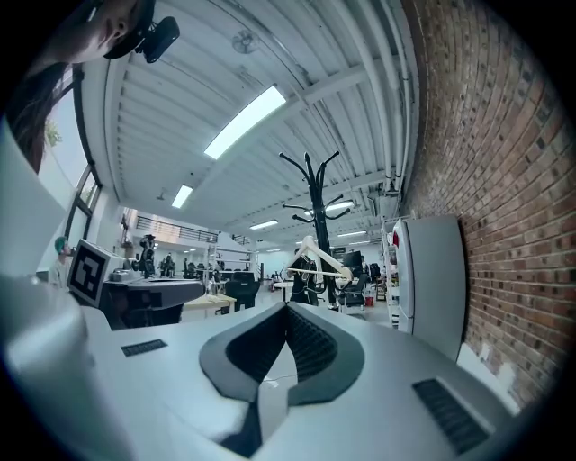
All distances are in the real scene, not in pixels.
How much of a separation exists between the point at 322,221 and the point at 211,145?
1.635m

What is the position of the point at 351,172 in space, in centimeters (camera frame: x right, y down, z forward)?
(124.8, -114.1, 243.1)

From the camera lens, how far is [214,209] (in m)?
3.731

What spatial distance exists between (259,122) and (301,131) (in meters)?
0.631

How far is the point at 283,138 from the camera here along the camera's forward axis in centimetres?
172.0

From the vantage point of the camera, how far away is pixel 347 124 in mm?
1475

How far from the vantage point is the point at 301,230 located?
4849mm

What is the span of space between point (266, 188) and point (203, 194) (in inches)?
61.78

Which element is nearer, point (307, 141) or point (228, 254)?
point (307, 141)

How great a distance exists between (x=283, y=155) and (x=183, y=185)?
2.385 metres

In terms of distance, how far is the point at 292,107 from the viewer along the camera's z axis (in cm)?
111.7

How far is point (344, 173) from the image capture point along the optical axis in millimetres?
2435

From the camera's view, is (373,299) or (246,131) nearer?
(246,131)

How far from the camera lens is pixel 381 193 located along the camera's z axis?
9.044ft

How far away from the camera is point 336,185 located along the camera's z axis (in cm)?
280.4

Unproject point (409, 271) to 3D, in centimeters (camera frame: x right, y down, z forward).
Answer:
(97.0, 33.3, 85.5)
